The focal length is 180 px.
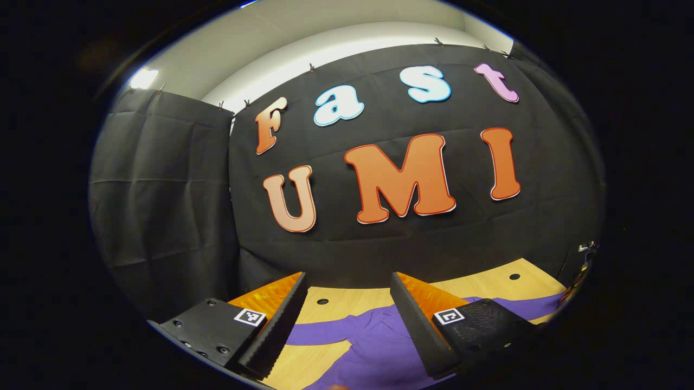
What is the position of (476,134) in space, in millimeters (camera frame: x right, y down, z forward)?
(483, -274, 470)

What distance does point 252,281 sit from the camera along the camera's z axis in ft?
2.828

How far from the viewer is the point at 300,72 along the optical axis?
0.735 m

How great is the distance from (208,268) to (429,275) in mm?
1126

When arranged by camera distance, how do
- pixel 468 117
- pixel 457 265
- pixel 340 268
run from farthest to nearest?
1. pixel 340 268
2. pixel 457 265
3. pixel 468 117

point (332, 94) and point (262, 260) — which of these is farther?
point (262, 260)

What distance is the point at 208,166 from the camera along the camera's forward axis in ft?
2.601

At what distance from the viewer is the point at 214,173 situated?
2.736ft

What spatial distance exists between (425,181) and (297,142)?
0.575 metres

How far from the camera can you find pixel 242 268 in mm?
869

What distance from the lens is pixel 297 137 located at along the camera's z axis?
733 mm

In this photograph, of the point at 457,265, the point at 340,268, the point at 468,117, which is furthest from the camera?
the point at 340,268

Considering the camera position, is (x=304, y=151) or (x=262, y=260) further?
(x=262, y=260)

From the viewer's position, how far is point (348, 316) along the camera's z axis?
0.547m

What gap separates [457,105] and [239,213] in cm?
127.2

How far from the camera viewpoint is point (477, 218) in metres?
0.506

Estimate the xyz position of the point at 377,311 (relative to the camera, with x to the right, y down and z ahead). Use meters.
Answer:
(0.123, 0.511, 0.549)

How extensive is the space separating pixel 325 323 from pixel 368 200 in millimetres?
586

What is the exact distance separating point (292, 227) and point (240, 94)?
3.922ft

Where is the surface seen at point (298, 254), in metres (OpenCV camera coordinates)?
(-0.245, 0.320, 0.814)

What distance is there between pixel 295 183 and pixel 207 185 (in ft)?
1.937

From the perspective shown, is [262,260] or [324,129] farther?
[262,260]

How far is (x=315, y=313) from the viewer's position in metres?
0.594
